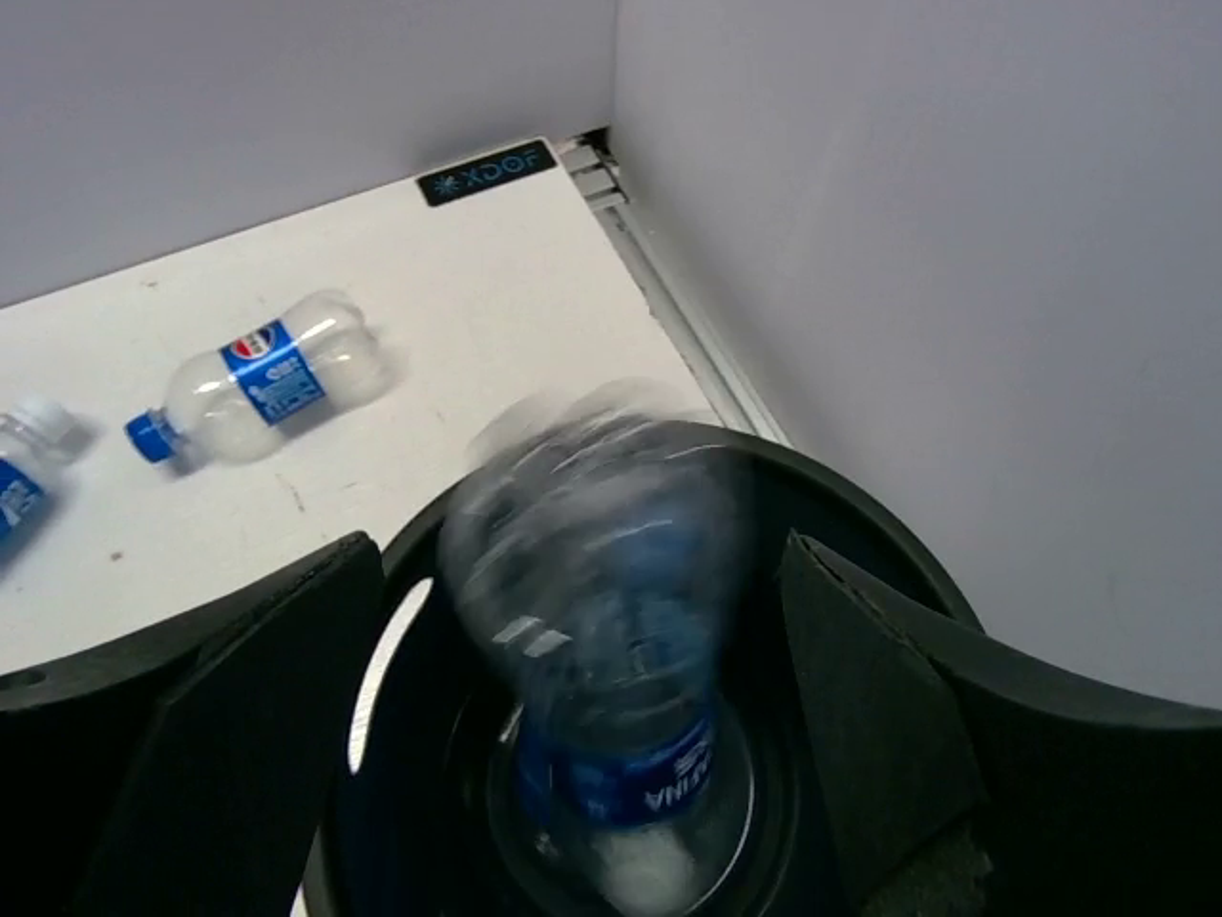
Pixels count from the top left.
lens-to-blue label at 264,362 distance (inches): 18
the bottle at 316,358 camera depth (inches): 18
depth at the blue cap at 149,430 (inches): 18
